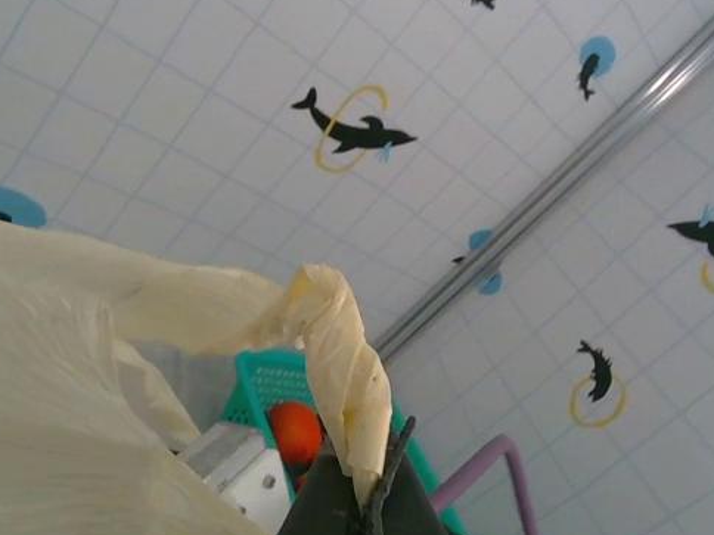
Looking through the camera, the orange fruit at pixel (295, 429) is about sixty-eight centimetres away.
The distance from the camera to point (686, 90) is eighty-two centimetres.
Measured in 3D, the distance from point (688, 492) to the orange fruit at pixel (295, 429) is forty-six centimetres.
Point (567, 3) lies at roughly seventy-one centimetres from the camera.
Point (686, 90) lies at a distance from point (300, 173) of about fifty-seven centimetres.
Relative to the camera, point (300, 173) sits at a depth of seventy-five centimetres.
From point (698, 149) to point (567, 3) it is twenty-seven centimetres.
